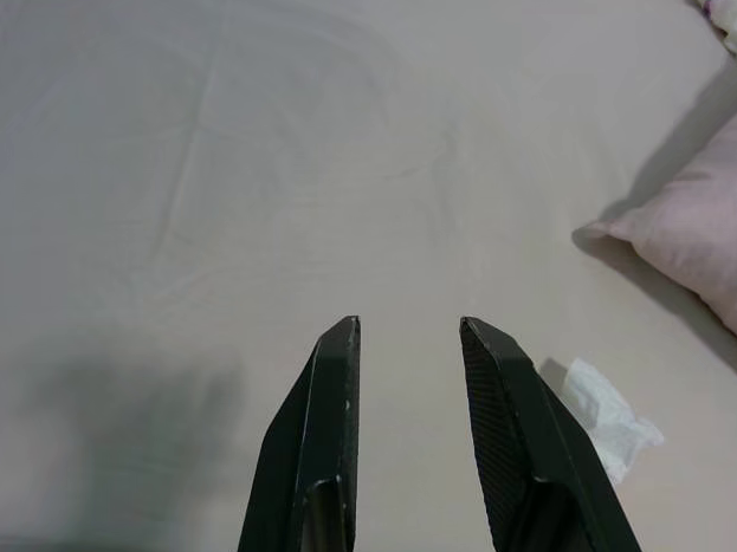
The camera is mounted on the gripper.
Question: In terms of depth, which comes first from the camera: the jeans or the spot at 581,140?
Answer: Not visible

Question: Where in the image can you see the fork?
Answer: Not in this picture

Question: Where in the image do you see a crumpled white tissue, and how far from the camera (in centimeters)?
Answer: 608,415, 34.7 centimetres

